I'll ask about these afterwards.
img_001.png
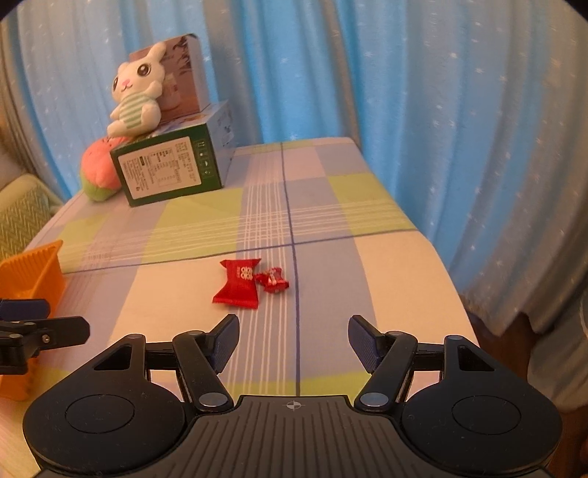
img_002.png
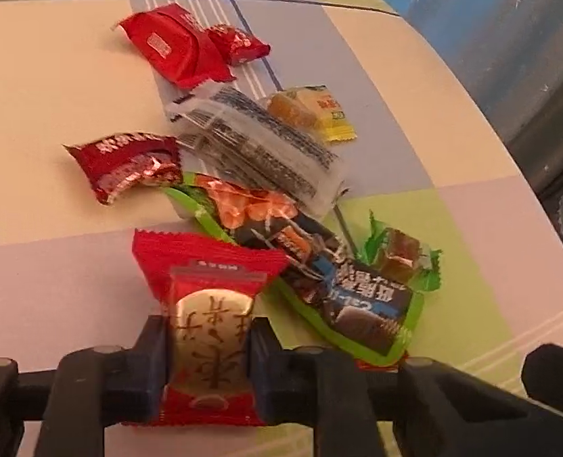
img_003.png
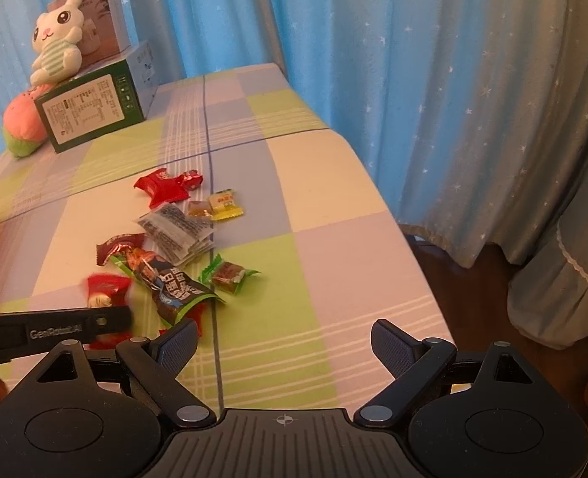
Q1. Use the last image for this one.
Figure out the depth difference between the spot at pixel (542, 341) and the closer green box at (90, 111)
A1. 39.9 cm.

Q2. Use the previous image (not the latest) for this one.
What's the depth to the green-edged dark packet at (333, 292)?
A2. 19.0 cm.

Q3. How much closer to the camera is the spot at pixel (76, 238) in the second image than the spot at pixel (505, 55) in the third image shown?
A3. 40.8 cm.

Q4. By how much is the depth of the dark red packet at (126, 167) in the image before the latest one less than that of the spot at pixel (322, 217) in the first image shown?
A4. 18.4 cm.

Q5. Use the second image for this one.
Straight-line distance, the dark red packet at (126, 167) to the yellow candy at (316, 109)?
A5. 11.4 cm.

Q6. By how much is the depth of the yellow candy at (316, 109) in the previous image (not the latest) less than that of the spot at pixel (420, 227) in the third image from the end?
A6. 52.2 cm.

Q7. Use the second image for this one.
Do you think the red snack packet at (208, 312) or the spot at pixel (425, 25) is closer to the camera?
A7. The red snack packet at (208, 312).

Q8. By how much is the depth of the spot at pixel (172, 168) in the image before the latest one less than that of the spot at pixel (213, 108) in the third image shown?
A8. 28.8 cm.

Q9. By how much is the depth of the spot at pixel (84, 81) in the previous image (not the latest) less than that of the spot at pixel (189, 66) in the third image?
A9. 48.2 cm.

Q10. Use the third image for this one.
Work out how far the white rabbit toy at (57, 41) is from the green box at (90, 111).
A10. 16.9 cm.

